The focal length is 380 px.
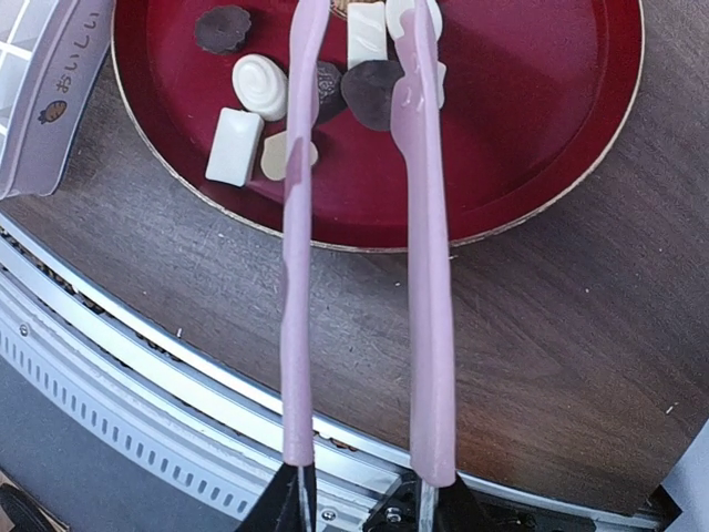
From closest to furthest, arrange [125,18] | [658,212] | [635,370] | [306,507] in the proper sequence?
1. [306,507]
2. [125,18]
3. [658,212]
4. [635,370]

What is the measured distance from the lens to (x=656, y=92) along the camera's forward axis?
0.170 metres

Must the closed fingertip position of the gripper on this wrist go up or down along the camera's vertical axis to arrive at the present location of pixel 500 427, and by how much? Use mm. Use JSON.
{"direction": "down", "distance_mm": 51}

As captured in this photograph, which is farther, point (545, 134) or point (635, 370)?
point (635, 370)

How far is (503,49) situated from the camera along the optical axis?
0.171m

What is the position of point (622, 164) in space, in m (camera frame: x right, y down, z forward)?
(0.156, -0.058, 0.181)

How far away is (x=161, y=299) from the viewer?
20.8 cm

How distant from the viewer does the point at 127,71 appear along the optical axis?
6.32 inches

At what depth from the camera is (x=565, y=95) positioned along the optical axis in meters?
0.173

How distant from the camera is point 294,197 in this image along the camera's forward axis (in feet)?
0.236

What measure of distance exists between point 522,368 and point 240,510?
0.228 metres

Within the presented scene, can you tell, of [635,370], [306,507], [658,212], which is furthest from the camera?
[635,370]

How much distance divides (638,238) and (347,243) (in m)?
0.179

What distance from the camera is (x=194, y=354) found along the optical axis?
214 millimetres

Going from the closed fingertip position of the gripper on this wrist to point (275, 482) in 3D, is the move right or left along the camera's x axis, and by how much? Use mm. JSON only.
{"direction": "left", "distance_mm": 21}

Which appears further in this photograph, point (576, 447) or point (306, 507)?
point (576, 447)

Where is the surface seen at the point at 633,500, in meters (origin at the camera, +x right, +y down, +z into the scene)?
(0.248, 0.215, 0.230)

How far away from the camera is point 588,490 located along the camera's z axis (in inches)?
8.92

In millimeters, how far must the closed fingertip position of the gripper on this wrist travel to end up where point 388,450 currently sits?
145

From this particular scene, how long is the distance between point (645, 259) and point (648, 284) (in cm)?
1.7

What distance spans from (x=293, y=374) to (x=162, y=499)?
11.17 inches

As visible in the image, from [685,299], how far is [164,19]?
38.6 cm

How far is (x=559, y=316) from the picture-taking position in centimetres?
20.0

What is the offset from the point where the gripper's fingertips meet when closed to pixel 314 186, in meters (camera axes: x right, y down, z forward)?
(-0.025, -0.093, 0.096)

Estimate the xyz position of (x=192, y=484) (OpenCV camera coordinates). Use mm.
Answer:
(-127, 169, 232)

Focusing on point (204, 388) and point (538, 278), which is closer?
point (538, 278)

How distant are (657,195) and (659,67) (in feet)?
0.283
